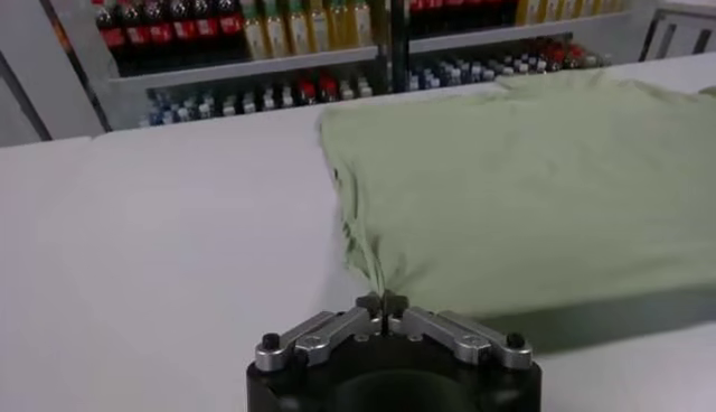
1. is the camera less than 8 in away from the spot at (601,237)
No
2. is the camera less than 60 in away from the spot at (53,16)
Yes
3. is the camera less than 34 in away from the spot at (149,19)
No
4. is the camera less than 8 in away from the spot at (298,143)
No
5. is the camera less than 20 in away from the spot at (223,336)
Yes
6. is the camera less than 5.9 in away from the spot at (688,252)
No
